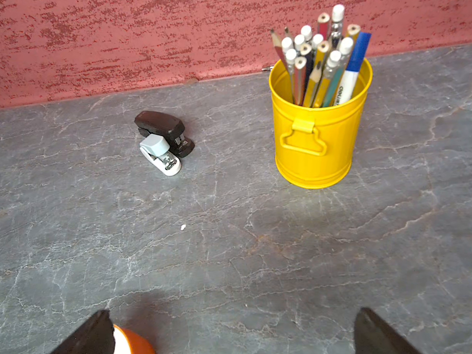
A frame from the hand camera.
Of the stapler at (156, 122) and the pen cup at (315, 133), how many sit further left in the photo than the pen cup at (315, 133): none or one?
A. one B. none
A. one
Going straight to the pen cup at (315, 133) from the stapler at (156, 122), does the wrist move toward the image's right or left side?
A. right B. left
A. right
